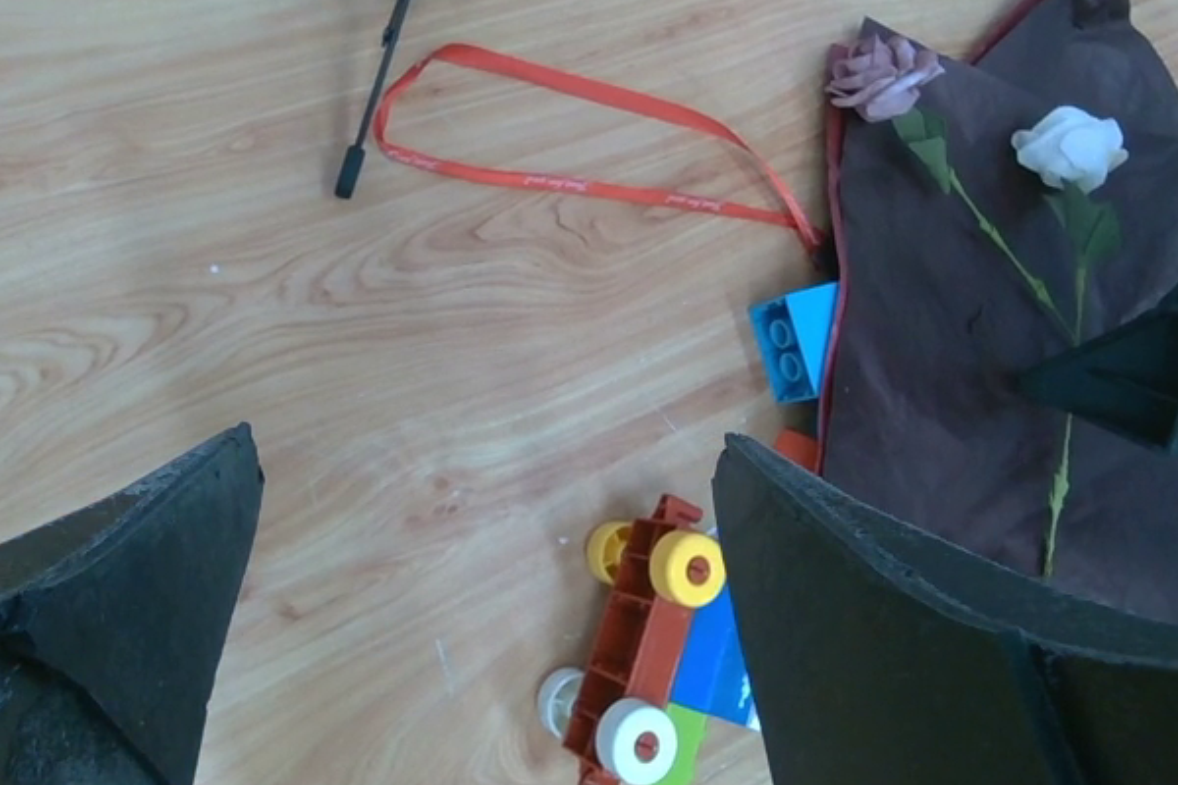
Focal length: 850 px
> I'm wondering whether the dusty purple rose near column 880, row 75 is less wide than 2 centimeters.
no
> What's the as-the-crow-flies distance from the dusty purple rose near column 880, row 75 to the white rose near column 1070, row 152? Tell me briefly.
~11.9 centimeters
